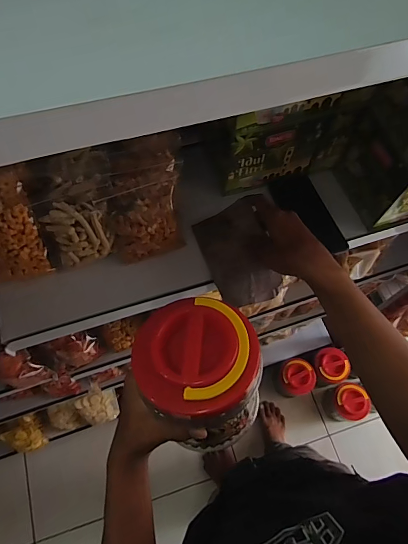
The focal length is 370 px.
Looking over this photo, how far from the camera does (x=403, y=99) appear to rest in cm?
47.5

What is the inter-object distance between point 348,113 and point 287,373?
1.165m

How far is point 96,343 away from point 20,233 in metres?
0.368

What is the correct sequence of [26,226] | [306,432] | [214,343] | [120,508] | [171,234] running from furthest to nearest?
[306,432] → [171,234] → [26,226] → [120,508] → [214,343]

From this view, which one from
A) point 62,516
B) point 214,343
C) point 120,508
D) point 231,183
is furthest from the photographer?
point 62,516

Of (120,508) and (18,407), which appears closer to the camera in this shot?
(120,508)

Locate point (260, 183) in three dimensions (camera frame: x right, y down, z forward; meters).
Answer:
(0.100, -0.157, 0.644)

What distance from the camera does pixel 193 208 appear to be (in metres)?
0.699

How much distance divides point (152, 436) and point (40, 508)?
56.15 inches

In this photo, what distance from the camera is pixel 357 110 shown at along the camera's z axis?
1.820 feet

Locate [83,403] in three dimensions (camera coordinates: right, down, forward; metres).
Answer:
(-0.438, 0.475, 1.323)

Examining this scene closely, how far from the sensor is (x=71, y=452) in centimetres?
157.8

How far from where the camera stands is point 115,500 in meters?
0.438

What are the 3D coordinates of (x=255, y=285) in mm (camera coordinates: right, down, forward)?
(81, 22, 573)

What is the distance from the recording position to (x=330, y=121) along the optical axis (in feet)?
1.806

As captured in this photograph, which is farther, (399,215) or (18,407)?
(18,407)

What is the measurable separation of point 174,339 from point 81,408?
3.599ft

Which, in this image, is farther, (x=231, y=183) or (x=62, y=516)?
(x=62, y=516)

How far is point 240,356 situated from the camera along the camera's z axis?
1.268ft

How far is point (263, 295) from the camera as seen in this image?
57.9cm

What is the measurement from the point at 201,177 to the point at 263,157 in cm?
15.0

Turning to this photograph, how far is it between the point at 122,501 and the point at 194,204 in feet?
1.602

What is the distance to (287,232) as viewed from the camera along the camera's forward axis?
0.483 metres
